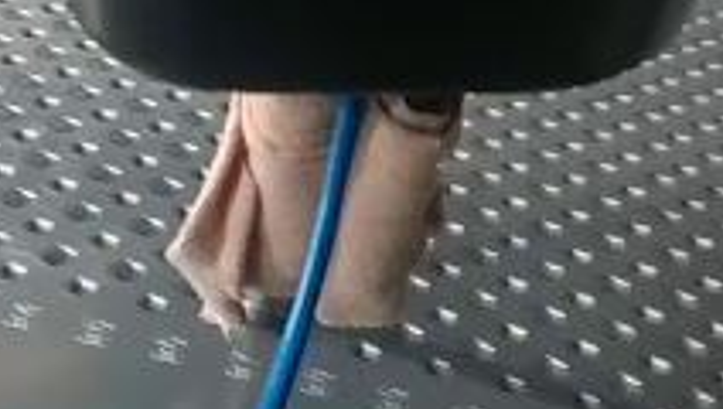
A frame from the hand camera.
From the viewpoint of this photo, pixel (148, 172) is 325 millimetres away.
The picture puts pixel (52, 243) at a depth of 293 millimetres.
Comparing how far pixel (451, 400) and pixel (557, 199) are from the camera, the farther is pixel (557, 199).
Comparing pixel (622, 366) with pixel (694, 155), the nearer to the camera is pixel (622, 366).
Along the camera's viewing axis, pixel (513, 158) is 368 millimetres out.
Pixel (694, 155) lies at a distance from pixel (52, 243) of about 234 millimetres.
